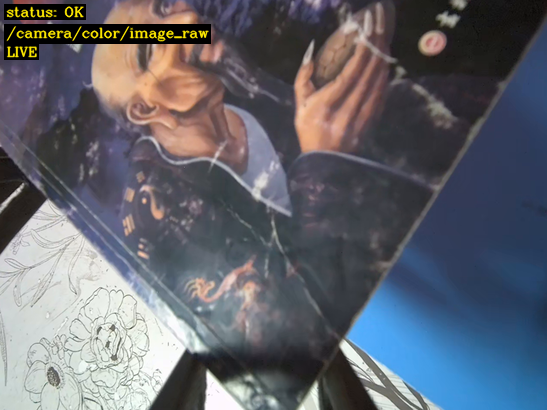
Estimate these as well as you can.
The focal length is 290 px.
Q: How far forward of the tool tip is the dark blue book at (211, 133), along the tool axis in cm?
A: About 1.2 cm along the axis.
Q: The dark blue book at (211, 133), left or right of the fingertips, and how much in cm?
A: For the dark blue book at (211, 133): 1.1 cm to the left.
